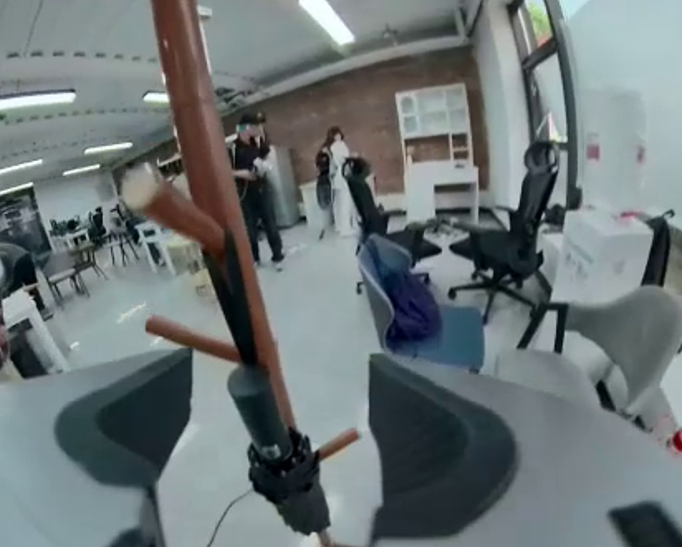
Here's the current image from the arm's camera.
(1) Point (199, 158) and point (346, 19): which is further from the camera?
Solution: point (346, 19)
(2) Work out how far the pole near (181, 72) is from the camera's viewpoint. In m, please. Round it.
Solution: roughly 0.1 meters
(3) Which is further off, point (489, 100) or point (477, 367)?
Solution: point (489, 100)
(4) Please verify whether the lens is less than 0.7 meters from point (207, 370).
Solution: no
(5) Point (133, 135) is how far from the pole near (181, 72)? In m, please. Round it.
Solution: roughly 6.6 meters
